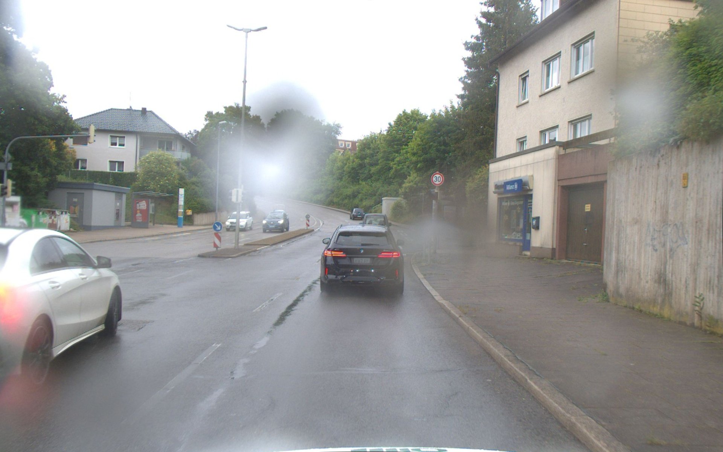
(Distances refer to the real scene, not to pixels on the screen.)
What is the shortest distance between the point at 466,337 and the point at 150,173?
57.6 m

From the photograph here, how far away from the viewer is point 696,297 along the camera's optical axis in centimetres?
890

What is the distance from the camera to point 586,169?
59.9ft

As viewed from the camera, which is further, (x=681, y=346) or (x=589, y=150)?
(x=589, y=150)

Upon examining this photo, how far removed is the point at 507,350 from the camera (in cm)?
693

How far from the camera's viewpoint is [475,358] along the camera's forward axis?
701cm

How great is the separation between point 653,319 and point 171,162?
5798 cm

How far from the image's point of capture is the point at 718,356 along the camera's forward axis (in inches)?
264

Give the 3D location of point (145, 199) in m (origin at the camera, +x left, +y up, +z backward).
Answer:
(18.57, 1.82, -50.76)

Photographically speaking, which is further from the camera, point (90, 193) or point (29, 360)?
point (90, 193)

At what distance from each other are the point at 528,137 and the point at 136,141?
5686 centimetres

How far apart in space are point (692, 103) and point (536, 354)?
15.7ft

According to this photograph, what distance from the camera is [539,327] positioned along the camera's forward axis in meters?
8.47

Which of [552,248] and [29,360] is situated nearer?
[29,360]

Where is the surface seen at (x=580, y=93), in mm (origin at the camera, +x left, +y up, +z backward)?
(-7936, 4575, -22680)

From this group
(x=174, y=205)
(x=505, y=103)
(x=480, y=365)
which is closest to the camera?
(x=480, y=365)

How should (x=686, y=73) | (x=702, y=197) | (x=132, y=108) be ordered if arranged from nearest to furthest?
(x=702, y=197), (x=686, y=73), (x=132, y=108)

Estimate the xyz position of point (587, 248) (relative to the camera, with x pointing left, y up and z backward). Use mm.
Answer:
(-6660, -758, -18409)

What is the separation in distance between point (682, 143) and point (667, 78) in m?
2.11

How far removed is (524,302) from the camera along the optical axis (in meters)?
11.5

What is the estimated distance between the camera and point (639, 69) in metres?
12.7

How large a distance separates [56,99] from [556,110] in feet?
102

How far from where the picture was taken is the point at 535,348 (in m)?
6.90
